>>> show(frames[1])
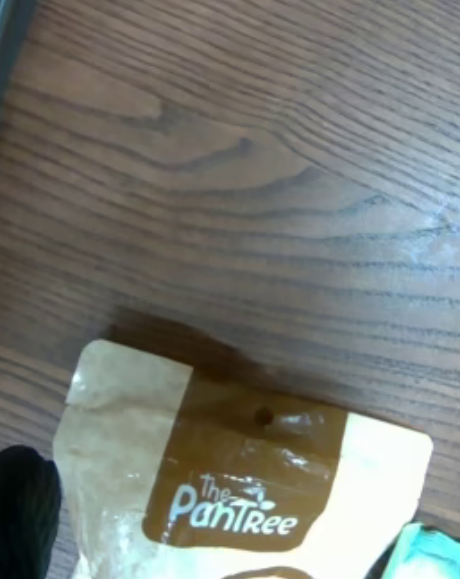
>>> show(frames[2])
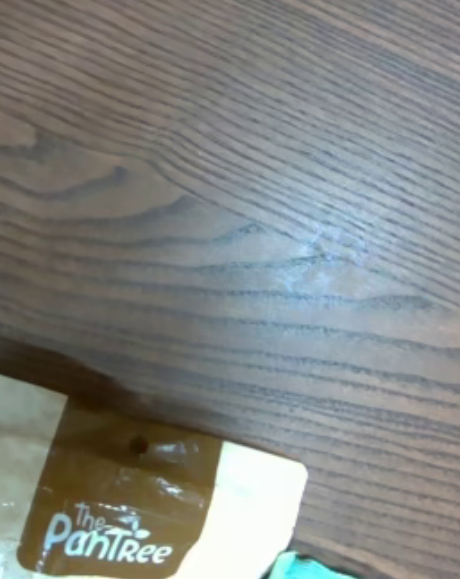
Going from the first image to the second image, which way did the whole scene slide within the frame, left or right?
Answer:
Left.
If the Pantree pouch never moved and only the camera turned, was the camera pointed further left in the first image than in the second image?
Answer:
Yes.
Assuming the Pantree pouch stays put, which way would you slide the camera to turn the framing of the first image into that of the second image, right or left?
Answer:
Right.
